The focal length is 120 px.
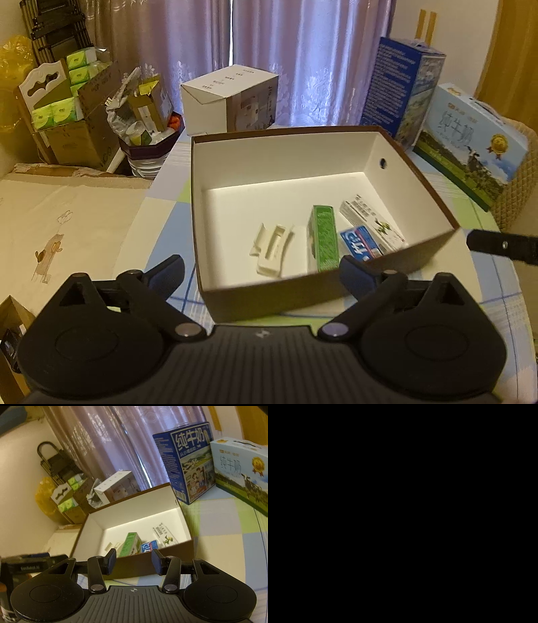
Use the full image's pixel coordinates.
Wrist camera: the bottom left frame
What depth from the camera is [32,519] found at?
1.226 metres

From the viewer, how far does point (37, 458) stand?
1188mm

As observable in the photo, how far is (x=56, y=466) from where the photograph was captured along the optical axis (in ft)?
4.671

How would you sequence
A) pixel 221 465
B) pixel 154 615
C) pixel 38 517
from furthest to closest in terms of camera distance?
pixel 38 517 → pixel 221 465 → pixel 154 615

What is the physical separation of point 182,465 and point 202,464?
109 mm

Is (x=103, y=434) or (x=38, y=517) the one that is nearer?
(x=103, y=434)

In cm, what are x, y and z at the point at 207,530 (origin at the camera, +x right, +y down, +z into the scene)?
(22.4, 2.8, 33.6)

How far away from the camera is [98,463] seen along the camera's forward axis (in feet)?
5.054

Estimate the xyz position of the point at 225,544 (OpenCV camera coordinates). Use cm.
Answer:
(25.2, 6.5, 27.5)

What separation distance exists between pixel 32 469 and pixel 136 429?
4.658ft

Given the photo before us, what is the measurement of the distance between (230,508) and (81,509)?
1.169 metres

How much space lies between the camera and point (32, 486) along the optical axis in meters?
1.196

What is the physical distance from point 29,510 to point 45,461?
2.370 feet

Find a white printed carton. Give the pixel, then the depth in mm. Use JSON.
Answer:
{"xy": [164, 535], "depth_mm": 362}

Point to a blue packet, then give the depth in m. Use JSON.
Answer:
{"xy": [149, 546], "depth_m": 0.354}

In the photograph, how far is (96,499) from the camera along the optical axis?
1189 mm

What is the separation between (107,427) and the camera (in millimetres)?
1117

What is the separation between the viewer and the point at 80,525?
1290 mm

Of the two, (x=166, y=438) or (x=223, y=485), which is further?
(x=223, y=485)

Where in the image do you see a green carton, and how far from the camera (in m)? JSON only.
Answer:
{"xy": [129, 546], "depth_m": 0.352}
